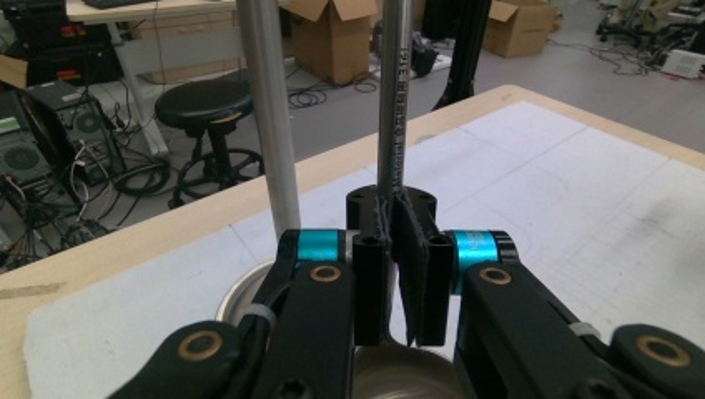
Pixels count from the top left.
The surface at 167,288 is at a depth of 34 cm.
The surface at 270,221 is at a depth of 42 cm.
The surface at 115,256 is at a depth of 38 cm.
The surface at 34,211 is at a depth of 124 cm.
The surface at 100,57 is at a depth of 220 cm.
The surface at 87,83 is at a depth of 220 cm.
